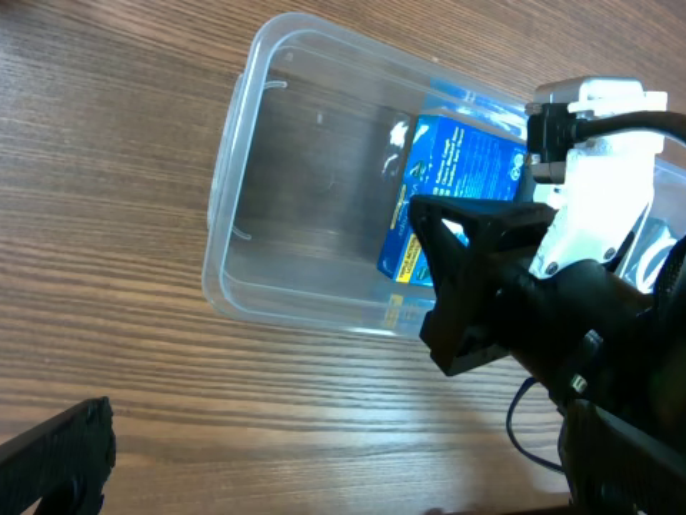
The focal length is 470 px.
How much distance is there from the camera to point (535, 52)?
33.8 centimetres

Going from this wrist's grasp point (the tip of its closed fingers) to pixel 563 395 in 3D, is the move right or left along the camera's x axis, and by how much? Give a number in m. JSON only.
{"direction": "right", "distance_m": 0.089}

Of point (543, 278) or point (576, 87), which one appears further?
point (543, 278)

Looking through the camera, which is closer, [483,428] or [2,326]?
[2,326]

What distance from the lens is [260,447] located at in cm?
35.1

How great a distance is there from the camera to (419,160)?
0.314 metres

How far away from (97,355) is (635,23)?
0.461 m

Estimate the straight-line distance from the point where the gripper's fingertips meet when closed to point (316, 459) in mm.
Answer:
308

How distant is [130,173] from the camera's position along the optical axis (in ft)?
0.867

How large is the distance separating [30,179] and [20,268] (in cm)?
5.1

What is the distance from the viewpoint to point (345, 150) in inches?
12.10

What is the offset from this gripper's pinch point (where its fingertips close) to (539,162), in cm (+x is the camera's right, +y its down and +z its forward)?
(8.1, -7.2, 9.1)

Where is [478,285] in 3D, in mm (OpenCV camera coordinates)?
(57, 12, 195)

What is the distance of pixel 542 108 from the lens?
7.11 inches

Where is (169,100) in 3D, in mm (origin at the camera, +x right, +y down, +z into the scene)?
(-98, -88, 260)

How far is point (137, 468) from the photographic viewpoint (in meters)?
0.319

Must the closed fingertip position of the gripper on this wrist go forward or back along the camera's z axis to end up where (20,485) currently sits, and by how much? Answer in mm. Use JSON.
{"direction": "back", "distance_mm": 27}

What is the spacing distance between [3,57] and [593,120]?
0.891ft

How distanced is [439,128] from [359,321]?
0.486ft

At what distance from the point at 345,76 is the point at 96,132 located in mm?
150

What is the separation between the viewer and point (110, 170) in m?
0.260

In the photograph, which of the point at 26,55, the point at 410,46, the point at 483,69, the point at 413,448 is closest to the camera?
the point at 26,55

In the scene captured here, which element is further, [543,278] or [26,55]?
[26,55]

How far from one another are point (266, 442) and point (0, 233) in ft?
0.738

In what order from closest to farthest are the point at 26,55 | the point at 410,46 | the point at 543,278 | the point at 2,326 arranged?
the point at 543,278
the point at 26,55
the point at 2,326
the point at 410,46

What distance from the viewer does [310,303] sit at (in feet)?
1.084

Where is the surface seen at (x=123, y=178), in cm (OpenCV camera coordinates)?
(-12.5, -4.5, 26.3)
